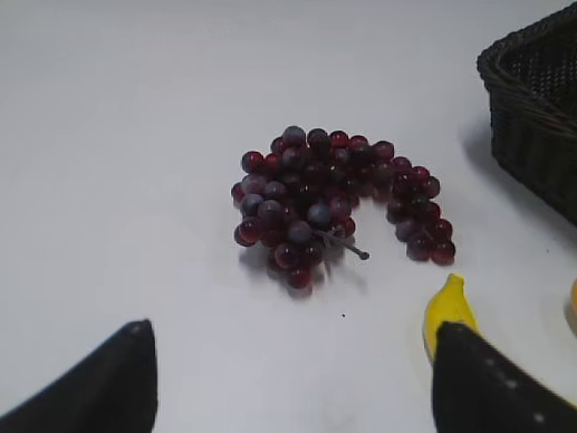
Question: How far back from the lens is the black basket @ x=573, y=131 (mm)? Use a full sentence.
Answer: The black basket @ x=573, y=131 lies at roughly 387 mm from the camera.

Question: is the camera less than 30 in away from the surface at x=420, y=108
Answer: yep

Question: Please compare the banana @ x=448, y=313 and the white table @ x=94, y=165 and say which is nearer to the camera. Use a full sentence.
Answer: Checking the banana @ x=448, y=313 against the white table @ x=94, y=165, the one with less depth is the banana.

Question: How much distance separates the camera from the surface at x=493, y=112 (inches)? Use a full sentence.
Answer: In camera coordinates, the surface at x=493, y=112 has a depth of 18.1 in.

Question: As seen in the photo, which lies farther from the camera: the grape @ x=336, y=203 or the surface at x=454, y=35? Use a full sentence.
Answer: Comparing the grape @ x=336, y=203 with the surface at x=454, y=35, the object at greater depth is the surface at x=454, y=35.

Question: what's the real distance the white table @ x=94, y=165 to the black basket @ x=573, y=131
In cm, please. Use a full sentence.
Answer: A string stretched from the white table @ x=94, y=165 to the black basket @ x=573, y=131 would measure 38.5 cm.

